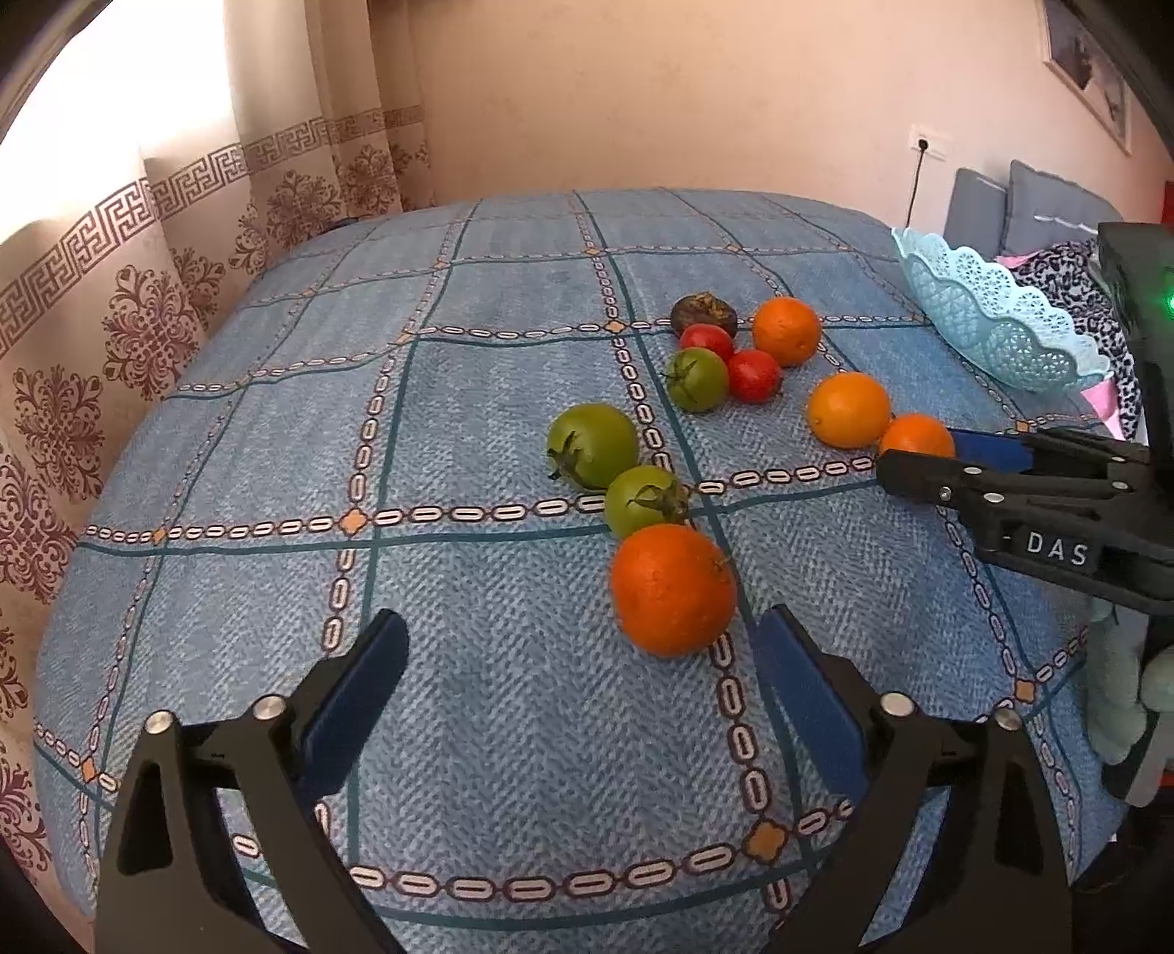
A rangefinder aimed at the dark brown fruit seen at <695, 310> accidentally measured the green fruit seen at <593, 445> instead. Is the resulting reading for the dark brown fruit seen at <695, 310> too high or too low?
too low

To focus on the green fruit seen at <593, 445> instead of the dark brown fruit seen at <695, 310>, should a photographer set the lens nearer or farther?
nearer

